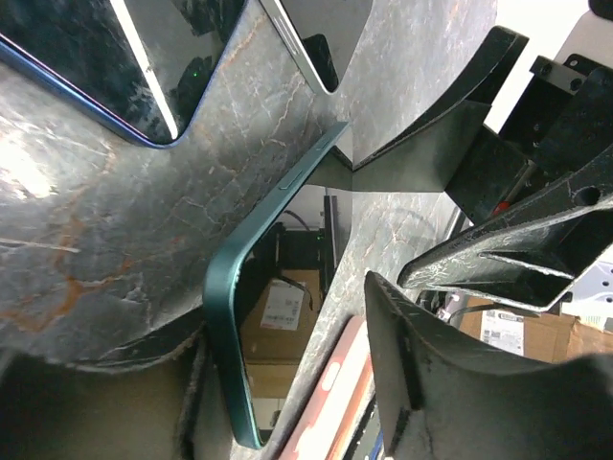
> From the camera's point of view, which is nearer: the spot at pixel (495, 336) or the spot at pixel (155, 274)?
the spot at pixel (155, 274)
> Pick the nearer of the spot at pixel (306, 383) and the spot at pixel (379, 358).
the spot at pixel (379, 358)
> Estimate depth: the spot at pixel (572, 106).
0.177 meters
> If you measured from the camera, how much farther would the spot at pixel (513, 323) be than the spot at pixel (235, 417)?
0.633 meters
